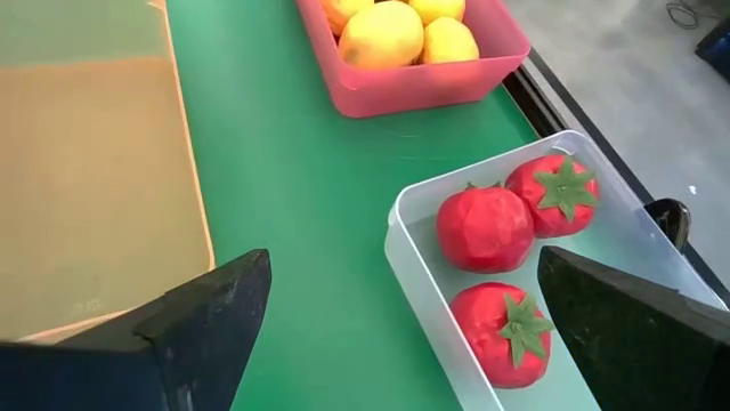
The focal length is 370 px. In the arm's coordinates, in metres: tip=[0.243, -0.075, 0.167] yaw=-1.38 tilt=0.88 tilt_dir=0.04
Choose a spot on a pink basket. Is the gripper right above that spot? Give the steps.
Pink basket: at (368, 93)
Going straight down, the gripper lands at: (336, 348)
Error right in the image ≈ 0.015 m
Error up in the image ≈ 0.196 m
Image right, in the arm's axes = (cos(yaw), sin(yaw)) = (cos(-1.38), sin(-1.38)) = (0.190, -0.982)
Image up, in the arm's axes = (-sin(yaw), cos(yaw)) = (0.982, 0.190)
Move = error right × image right + error up × image up = 0.015 × (0.190, -0.982) + 0.196 × (0.982, 0.190) = (0.195, 0.023) m
Goal = tip + move = (0.243, -0.075) + (0.195, 0.023) = (0.438, -0.052) m
Distance to move = √(0.195² + 0.023²) = 0.196 m
Lined up (within 0.02 m)? 0.196 ≥ 0.02, so no
